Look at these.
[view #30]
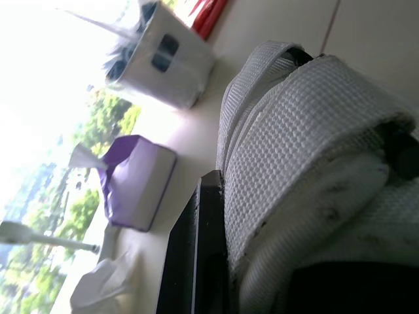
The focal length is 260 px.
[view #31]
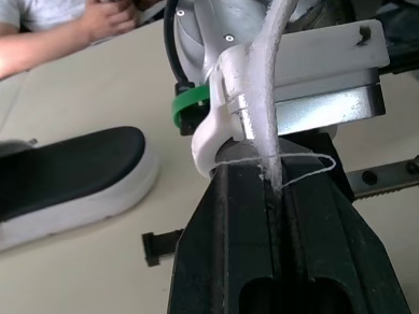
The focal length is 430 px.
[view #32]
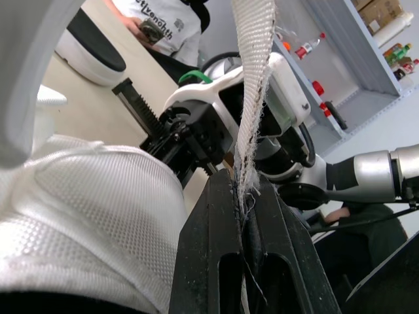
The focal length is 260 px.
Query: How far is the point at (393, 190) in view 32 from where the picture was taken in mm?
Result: 302 mm
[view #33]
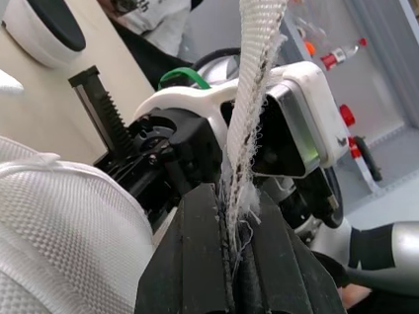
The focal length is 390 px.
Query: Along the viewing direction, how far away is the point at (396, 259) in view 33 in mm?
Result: 331 mm
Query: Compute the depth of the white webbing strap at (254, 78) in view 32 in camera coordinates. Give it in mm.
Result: 66 mm
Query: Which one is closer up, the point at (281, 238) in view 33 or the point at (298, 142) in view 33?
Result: the point at (281, 238) in view 33
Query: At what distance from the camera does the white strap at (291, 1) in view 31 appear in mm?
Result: 86 mm
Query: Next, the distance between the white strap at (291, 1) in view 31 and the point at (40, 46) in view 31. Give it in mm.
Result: 848 mm
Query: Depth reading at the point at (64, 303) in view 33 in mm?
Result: 70 mm
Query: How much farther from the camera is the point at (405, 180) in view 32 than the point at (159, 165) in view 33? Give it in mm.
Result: 118 mm
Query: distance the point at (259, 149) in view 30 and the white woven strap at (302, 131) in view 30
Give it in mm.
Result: 10 mm
